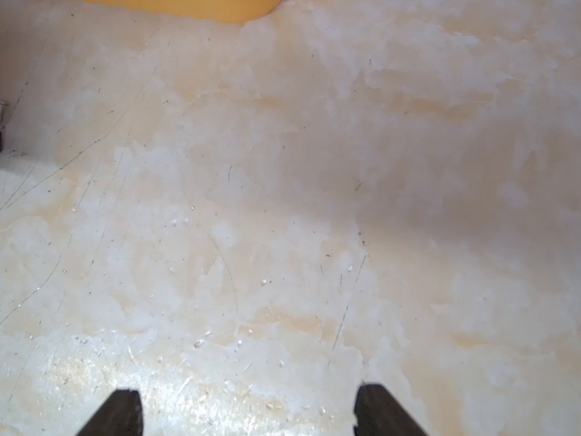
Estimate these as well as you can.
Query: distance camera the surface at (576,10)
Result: Roughly 25.0cm
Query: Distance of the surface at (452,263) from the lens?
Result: Roughly 24.1cm
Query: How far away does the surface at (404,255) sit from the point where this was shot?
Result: Roughly 24.1cm
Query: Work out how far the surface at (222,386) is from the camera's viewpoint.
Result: Roughly 23.4cm
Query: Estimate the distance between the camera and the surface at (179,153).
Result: Roughly 24.0cm
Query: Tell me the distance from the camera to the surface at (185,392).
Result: Roughly 23.3cm
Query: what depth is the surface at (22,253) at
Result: Roughly 23.3cm
